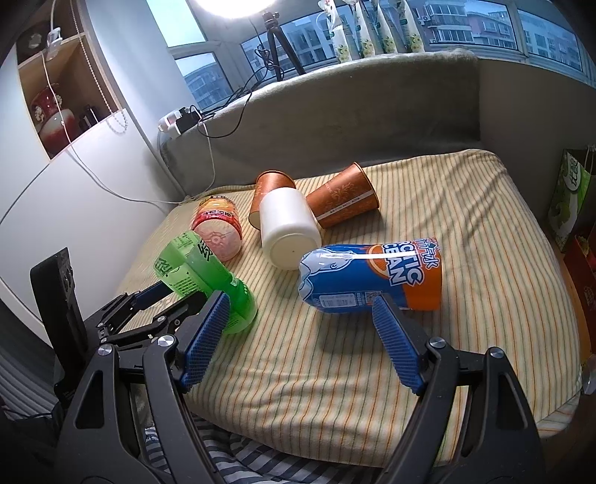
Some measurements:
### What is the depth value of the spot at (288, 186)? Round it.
15 in

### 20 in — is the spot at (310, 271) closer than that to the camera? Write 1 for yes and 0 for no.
1

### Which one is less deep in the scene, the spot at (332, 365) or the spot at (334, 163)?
the spot at (332, 365)

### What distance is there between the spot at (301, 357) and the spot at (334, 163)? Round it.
15 in

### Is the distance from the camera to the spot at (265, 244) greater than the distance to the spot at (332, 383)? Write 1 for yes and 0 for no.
1

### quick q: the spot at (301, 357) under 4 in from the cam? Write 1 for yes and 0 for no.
0

